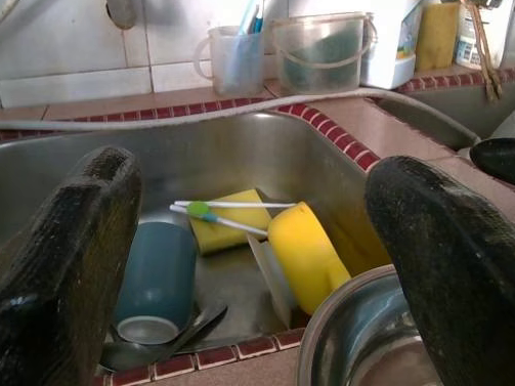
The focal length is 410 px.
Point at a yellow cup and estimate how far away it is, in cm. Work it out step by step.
Location: (315, 270)
Edge pixels: (283, 271), (331, 243)
Size in the image = √((331 - 283)² + (271 - 243)²) = 56 px
Real size ≈ 4.9 cm
Depth = focal length × real size / size in the image = 410 × 4.9 / 56 = 35.9 cm
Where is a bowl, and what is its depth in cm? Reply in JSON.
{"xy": [360, 339], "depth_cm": 17.9}
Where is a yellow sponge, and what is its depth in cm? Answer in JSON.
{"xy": [213, 237], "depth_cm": 48.2}
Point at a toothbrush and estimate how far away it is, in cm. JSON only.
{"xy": [197, 209], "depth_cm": 50.3}
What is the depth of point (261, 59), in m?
0.513
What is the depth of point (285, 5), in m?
0.559
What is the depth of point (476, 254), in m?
0.065
